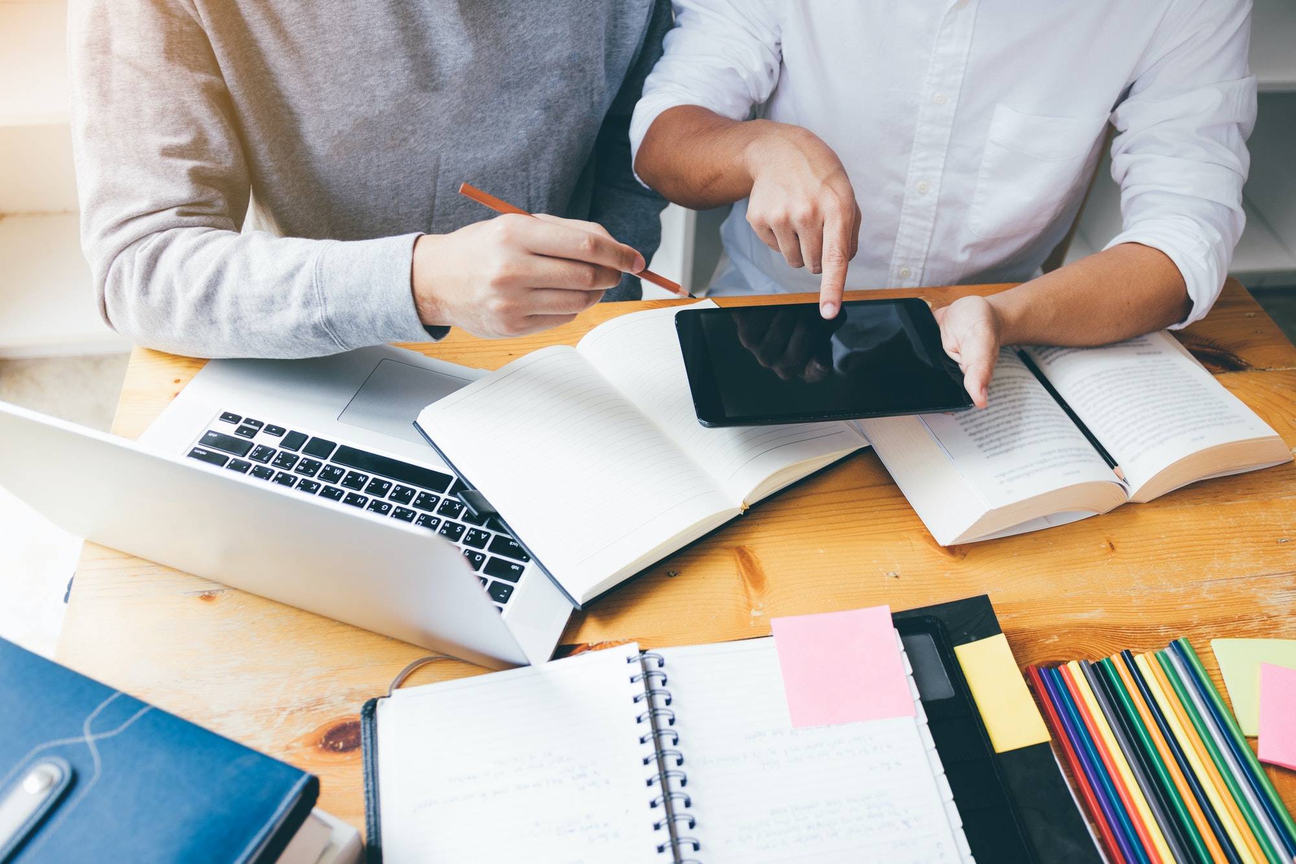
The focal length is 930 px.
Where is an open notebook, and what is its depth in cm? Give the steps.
Position in the image: (650, 765)
Edge pixels: (370, 755), (946, 786)
Apparent span = sqrt((946 - 370)^2 + (786 - 755)^2) = 577 px
Real span: about 30.1 cm
Depth = focal length * real span / apparent span = 930 * 30.1 / 577 = 48.5 cm
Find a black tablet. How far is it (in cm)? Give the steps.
Position in the image: (818, 362)
Edge pixels: (685, 362), (958, 367)
Apparent span = sqrt((958 - 685)^2 + (367 - 362)^2) = 273 px
Real span: about 18.0 cm
Depth = focal length * real span / apparent span = 930 * 18.0 / 273 = 61.3 cm
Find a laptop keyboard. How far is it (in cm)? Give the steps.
Position in the image: (365, 489)
Edge pixels: (210, 424), (529, 557)
Apparent span = sqrt((529 - 210)^2 + (557 - 424)^2) = 346 px
Real span: about 21.5 cm
Depth = focal length * real span / apparent span = 930 * 21.5 / 346 = 57.8 cm
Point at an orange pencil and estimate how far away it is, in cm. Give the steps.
Position in the image: (521, 212)
Edge pixels: (459, 186), (689, 295)
Apparent span = sqrt((689 - 459)^2 + (295 - 186)^2) = 255 px
Real span: about 16.6 cm
Depth = focal length * real span / apparent span = 930 * 16.6 / 255 = 60.5 cm
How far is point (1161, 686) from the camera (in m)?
0.525
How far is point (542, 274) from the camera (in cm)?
55.8
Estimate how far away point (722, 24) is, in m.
0.827
